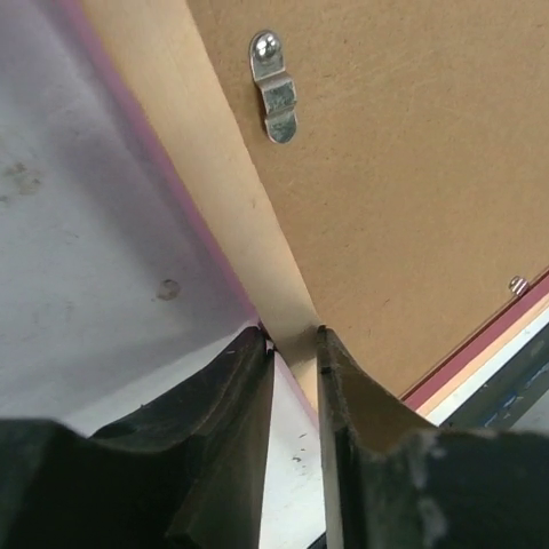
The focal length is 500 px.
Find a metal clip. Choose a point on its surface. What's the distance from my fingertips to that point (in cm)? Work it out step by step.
Where the fingertips would meet: pixel (291, 337), depth ≈ 14.9 cm
Metal clip: pixel (272, 79), depth ≈ 11.0 cm
Ahead = object depth - fingertip depth = 11.0 - 14.9 = -3.9 cm
Right of the fingertips ≈ -0.3 cm
Down from the fingertips ≈ -6.2 cm
Straight-line distance = sqrt(ahead^2 + right^2 + down^2) = sqrt((-3.9)^2 + (-0.3)^2 + (-6.2)^2) = 7.3 cm
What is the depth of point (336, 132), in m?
0.132
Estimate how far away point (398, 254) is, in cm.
18.2
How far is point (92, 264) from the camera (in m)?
0.113
